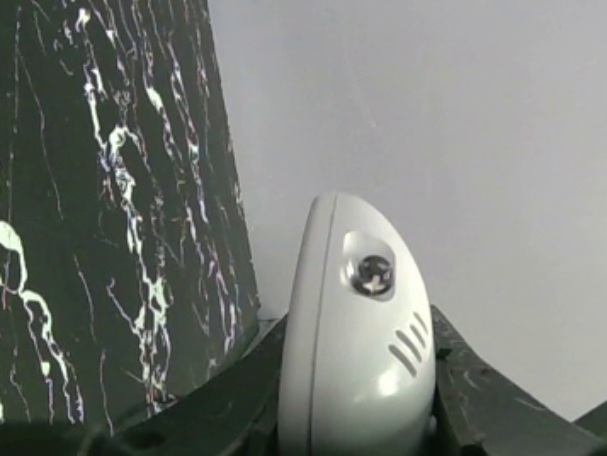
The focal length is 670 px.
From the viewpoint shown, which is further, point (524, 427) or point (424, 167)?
point (424, 167)

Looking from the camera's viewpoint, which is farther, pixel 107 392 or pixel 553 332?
pixel 553 332

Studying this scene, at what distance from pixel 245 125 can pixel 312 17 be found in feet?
0.45

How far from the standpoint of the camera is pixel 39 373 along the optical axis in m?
0.34

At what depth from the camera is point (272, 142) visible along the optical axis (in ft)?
2.48

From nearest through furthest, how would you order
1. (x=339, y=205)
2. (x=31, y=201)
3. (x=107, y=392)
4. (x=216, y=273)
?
(x=339, y=205), (x=31, y=201), (x=107, y=392), (x=216, y=273)

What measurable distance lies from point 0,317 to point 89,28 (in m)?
0.20

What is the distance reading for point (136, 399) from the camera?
44.1 cm

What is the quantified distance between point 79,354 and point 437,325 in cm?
30.3

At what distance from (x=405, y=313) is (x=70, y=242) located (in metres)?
0.33

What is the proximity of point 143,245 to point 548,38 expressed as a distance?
1.568 feet

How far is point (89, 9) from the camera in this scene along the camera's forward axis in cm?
44.1

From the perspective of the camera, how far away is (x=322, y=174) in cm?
75.6

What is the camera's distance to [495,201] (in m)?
0.73

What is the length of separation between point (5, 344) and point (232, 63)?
0.47m

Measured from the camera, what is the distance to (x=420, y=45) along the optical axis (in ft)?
2.32

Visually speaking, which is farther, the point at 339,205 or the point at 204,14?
the point at 204,14

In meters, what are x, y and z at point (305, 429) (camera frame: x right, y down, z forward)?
(0.000, 0.023, 0.076)

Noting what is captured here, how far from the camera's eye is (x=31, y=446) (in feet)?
0.12

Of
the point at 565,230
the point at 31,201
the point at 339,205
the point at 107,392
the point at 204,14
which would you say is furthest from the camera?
the point at 565,230

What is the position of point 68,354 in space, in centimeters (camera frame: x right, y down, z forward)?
(-12.6, 6.9, 37.2)

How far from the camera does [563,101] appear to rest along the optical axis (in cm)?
69.7

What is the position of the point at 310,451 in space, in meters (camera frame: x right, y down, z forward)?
(0.001, 0.026, 0.076)
